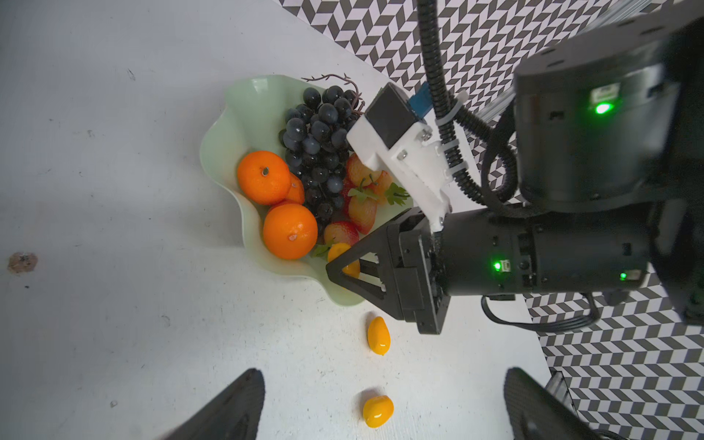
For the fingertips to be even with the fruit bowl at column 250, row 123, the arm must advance 18.0cm.
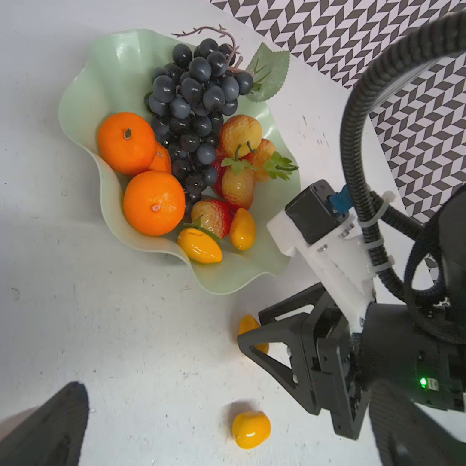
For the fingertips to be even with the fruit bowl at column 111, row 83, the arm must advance 19.4cm.
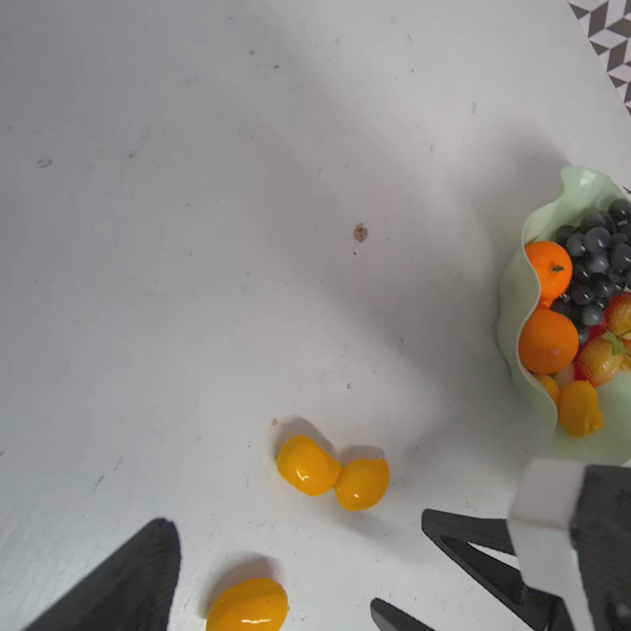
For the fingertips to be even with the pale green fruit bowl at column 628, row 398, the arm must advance 22.9cm.
